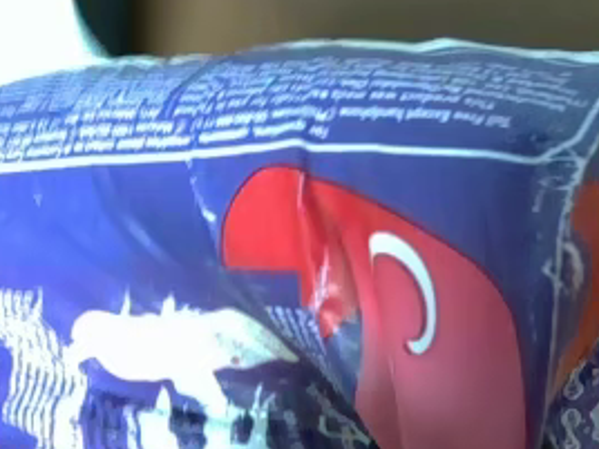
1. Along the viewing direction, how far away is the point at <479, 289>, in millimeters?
I'd estimate 67 mm.
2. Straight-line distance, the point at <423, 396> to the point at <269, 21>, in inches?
~9 in
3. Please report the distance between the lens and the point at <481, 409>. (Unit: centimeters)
Somewhere near 7 cm.
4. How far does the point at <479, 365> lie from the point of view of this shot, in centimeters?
7 cm or so.
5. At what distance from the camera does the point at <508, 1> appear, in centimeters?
I'd say 26 cm.
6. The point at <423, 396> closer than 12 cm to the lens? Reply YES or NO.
YES
